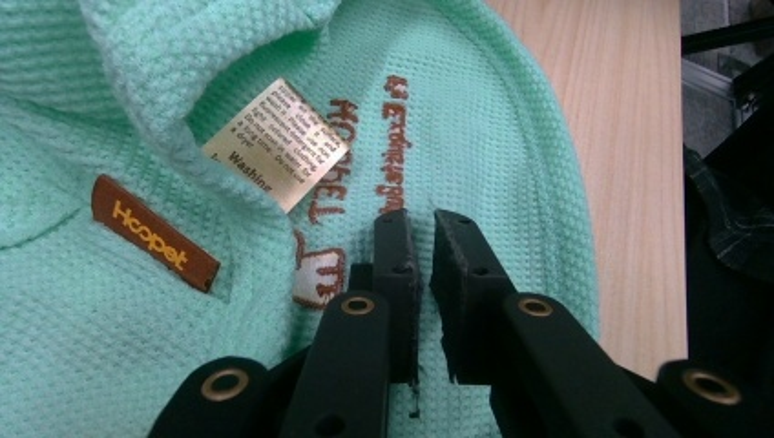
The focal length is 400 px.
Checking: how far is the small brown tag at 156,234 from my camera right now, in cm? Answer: 8.6 centimetres, roughly.
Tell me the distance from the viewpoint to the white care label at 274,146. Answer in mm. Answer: It's about 93 millimetres away.
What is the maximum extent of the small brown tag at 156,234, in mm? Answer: Maybe 33 millimetres.
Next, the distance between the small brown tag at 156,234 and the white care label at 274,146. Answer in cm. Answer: Around 3.2 centimetres, point to point.
